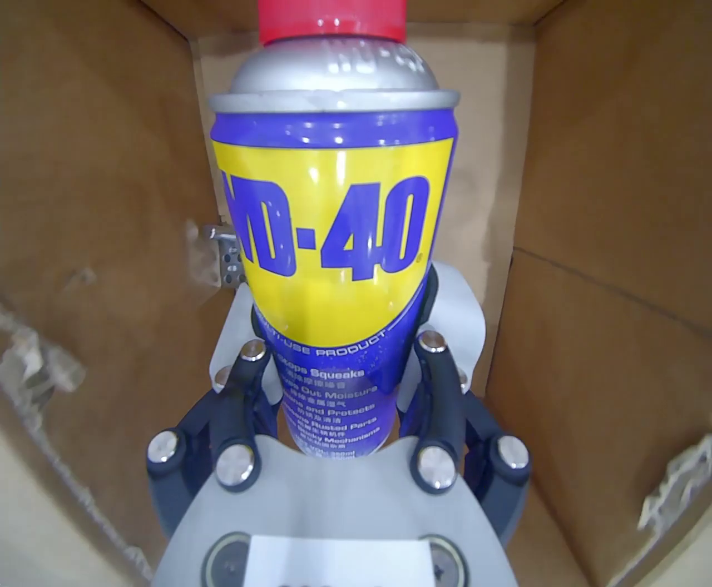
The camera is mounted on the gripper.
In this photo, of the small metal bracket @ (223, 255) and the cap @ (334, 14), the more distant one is the small metal bracket.
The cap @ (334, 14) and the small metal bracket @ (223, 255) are 16.8 cm apart.
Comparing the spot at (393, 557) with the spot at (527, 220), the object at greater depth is the spot at (527, 220).
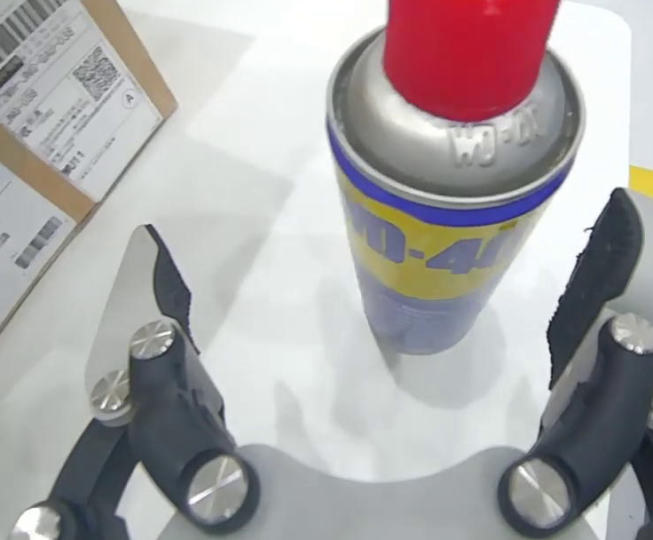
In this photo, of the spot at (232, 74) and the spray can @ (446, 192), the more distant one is the spot at (232, 74).
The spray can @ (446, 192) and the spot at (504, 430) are 16.3 cm apart.
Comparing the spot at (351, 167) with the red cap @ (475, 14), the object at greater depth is the spot at (351, 167).
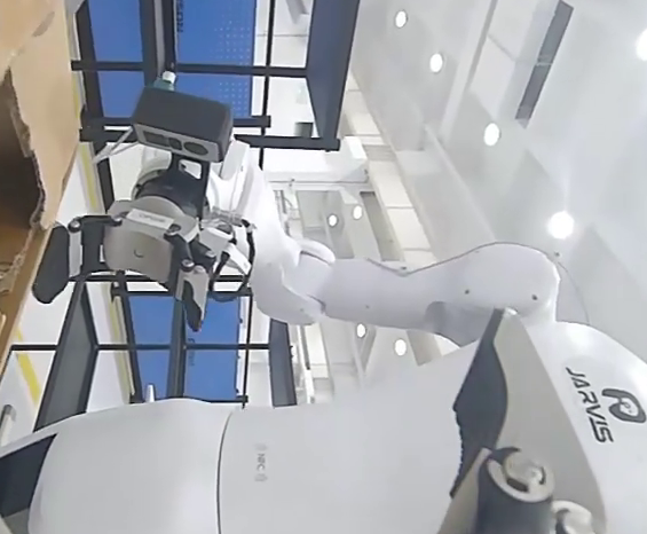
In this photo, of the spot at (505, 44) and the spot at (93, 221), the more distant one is the spot at (505, 44).
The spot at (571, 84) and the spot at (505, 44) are 86.2 cm apart.
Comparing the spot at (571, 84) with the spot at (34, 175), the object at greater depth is the spot at (571, 84).
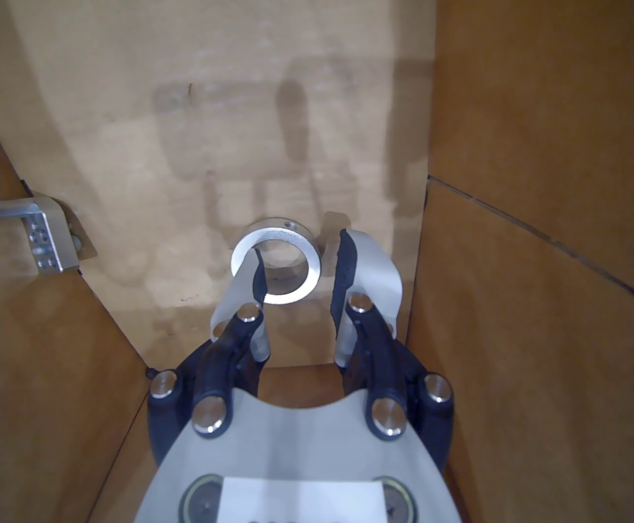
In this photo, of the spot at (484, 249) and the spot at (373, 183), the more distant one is the spot at (373, 183).
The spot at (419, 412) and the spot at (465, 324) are 5.5 cm apart.
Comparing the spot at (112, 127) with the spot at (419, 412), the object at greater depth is the spot at (112, 127).
